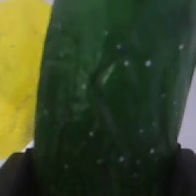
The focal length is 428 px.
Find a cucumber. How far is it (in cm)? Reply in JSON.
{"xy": [119, 106], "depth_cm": 10.0}
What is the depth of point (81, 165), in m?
0.10
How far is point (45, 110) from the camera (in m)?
0.10
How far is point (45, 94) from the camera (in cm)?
10.5
